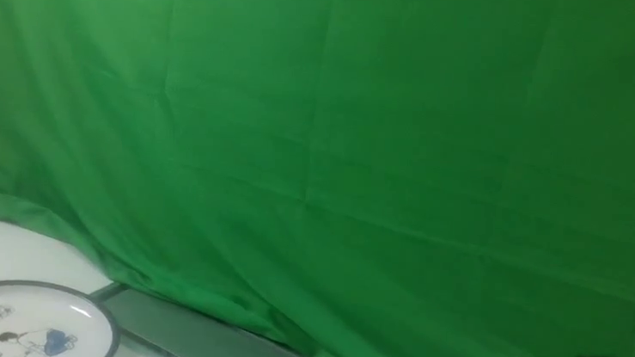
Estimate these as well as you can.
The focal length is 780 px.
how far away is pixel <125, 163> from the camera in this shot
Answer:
Seen from the camera, pixel <125, 163> lies at a depth of 89.0 cm.
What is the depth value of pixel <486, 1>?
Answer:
Along the camera's viewing axis, pixel <486, 1> is 68.3 cm out.
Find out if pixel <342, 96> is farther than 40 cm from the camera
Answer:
Yes
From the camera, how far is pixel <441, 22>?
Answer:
In camera coordinates, pixel <441, 22> has a depth of 70.3 cm.
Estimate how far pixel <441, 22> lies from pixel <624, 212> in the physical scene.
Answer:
The distance from pixel <624, 212> to pixel <441, 22> is 22.6 cm.
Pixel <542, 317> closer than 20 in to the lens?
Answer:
No
